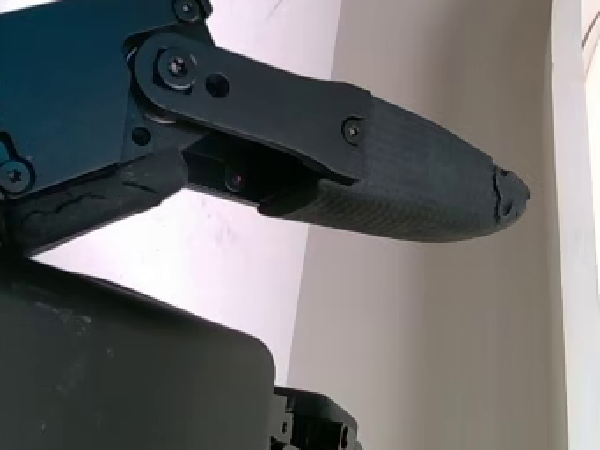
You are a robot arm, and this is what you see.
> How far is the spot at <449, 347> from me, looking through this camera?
26.8 in.
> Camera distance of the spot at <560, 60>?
25.6 in.
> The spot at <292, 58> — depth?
27.6 in.
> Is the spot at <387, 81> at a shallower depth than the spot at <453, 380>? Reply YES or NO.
NO.
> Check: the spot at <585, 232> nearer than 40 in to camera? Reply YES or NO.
YES.
